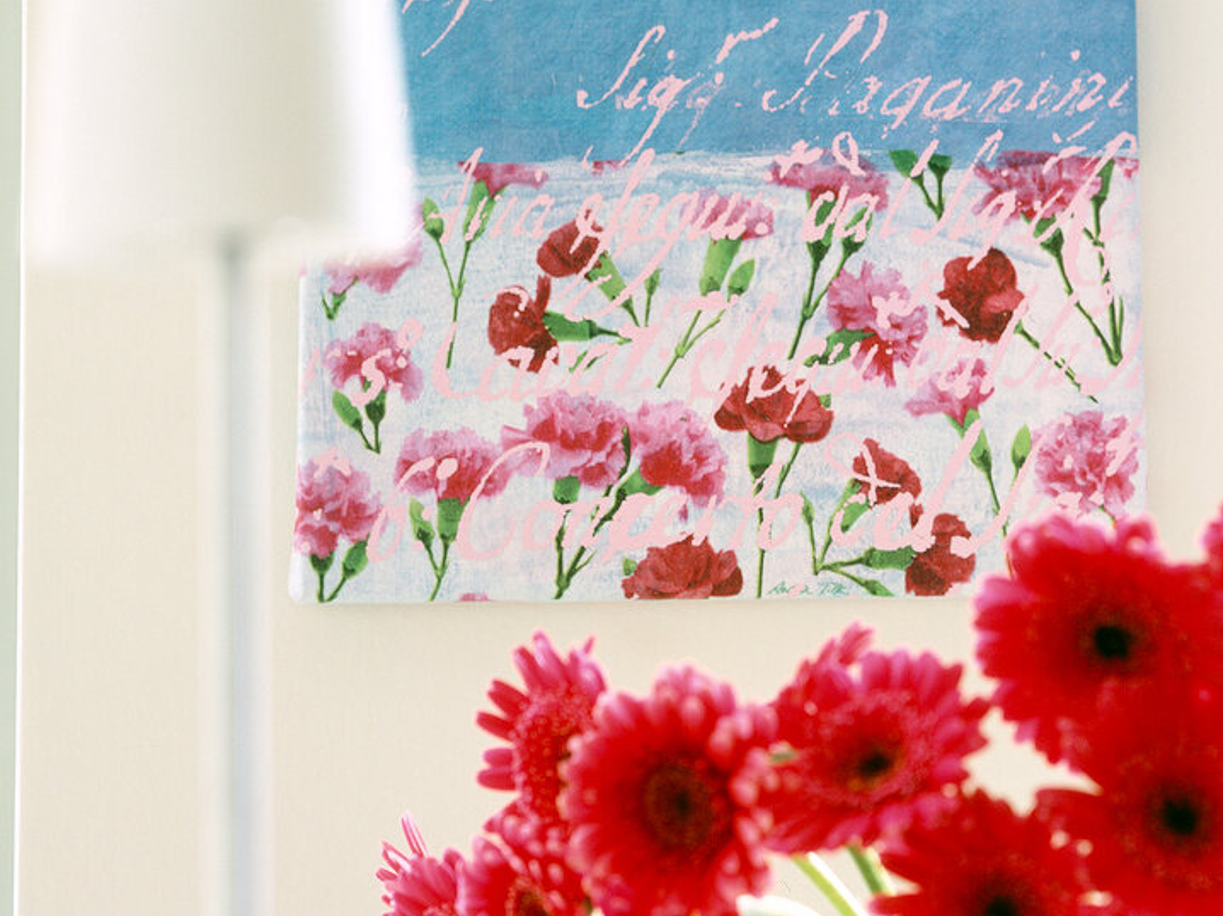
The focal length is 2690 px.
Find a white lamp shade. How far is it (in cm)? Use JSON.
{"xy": [218, 91], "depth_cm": 138.4}
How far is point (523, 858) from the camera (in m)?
1.397
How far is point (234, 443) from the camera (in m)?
1.486
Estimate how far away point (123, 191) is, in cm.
137.9
